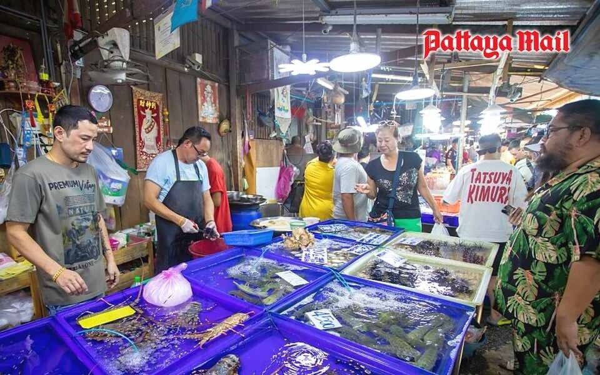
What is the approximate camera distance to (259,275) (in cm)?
197

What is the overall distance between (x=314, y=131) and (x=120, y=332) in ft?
30.2

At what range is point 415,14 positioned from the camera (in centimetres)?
419

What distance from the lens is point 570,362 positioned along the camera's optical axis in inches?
58.2

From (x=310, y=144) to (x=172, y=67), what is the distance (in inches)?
194

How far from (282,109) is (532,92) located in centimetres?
868

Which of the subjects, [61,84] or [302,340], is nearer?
[302,340]

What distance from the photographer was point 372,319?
58.6 inches

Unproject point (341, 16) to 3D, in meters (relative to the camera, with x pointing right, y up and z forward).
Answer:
(0.61, 2.52, 4.40)

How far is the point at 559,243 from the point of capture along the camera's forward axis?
164 cm

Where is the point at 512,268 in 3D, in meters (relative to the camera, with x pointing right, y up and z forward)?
(1.35, -0.51, 1.89)

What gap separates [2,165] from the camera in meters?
2.89

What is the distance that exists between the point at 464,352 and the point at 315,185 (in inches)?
98.9

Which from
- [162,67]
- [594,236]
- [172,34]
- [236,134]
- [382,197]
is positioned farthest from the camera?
[236,134]

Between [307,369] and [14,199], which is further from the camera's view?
[14,199]

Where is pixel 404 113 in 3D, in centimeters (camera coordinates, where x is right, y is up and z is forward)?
(492, 350, 1412)

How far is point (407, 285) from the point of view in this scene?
1.83 metres

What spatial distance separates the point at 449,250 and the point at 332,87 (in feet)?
19.5

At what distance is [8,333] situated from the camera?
1249 millimetres

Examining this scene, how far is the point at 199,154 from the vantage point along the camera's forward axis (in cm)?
318

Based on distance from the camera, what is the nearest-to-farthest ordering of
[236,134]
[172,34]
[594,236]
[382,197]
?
1. [594,236]
2. [172,34]
3. [382,197]
4. [236,134]

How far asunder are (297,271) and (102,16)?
4.11 meters
